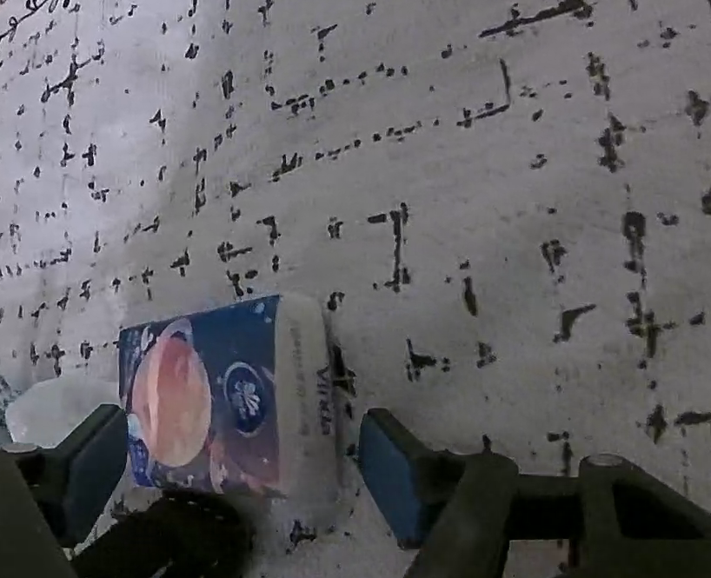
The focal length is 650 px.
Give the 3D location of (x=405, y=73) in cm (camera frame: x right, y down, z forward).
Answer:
(1.5, -5.9, 17.4)

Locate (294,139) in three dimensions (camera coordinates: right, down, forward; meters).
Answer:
(-0.018, -0.045, 0.192)

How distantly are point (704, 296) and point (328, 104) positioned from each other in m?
0.12

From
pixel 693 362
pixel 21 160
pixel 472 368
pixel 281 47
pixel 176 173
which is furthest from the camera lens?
pixel 21 160

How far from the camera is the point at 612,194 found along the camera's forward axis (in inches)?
5.35

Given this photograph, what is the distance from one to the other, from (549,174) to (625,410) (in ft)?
0.18

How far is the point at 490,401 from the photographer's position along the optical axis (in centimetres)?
14.2

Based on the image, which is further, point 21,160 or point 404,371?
point 21,160

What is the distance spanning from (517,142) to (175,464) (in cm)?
12.2

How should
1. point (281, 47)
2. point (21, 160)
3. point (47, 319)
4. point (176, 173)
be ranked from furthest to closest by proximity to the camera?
point (21, 160)
point (47, 319)
point (176, 173)
point (281, 47)

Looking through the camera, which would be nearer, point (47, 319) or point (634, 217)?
point (634, 217)

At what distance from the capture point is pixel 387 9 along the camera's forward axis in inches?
7.07

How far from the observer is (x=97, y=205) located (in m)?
0.25

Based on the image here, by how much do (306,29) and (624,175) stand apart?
0.11 m

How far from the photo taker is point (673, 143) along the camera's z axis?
0.427ft

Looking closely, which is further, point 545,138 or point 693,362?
point 545,138

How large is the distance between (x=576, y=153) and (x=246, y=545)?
5.00 inches

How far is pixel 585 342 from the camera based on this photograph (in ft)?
0.44

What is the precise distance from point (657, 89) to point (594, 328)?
5.6cm

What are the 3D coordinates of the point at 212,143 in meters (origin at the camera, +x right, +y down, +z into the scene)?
(-0.048, -0.050, 0.214)

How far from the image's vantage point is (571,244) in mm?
139

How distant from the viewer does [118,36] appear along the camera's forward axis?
26.1 cm

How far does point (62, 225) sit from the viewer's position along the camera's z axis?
0.847 feet
